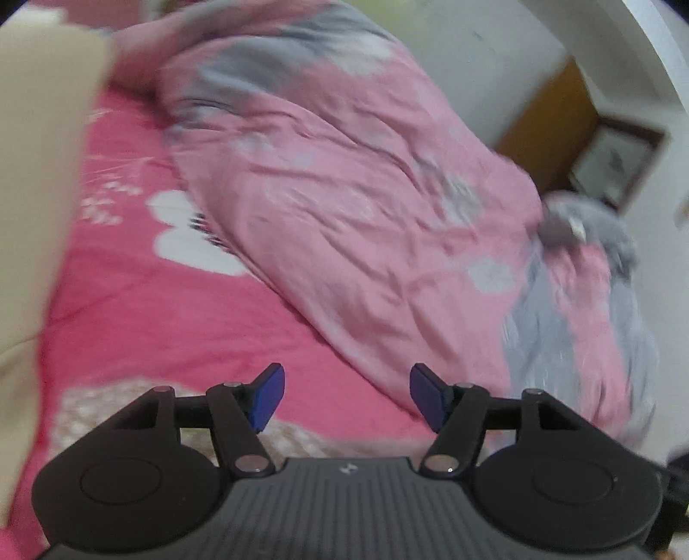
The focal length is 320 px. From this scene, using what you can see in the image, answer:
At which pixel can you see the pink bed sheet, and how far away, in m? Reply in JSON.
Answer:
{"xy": [142, 327], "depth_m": 0.210}

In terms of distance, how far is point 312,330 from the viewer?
0.324m

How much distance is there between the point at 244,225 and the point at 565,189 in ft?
9.273

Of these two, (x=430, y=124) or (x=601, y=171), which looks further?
(x=601, y=171)

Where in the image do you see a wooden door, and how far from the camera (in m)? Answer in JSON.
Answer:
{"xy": [547, 129], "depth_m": 1.687}

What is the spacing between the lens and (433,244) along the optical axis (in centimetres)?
40.2

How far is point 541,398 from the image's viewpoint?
0.271 feet

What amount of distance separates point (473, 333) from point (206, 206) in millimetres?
352

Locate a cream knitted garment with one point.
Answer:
(107,409)

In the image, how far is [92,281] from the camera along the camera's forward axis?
203 mm

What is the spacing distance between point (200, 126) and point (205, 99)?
0.055m

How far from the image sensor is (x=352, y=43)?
16.39 inches

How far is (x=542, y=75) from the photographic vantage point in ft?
5.305

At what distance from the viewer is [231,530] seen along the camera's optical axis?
40mm

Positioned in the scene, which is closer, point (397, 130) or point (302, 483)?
point (302, 483)

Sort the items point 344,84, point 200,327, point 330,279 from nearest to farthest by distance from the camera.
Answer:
1. point 200,327
2. point 330,279
3. point 344,84

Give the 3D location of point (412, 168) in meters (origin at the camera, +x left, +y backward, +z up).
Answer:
(-0.110, -0.499, 0.212)

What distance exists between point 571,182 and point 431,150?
2.496 meters

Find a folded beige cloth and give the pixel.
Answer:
(38, 181)

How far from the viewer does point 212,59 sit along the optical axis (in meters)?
0.401

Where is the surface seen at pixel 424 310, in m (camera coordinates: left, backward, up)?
(-0.081, -0.324, -0.016)
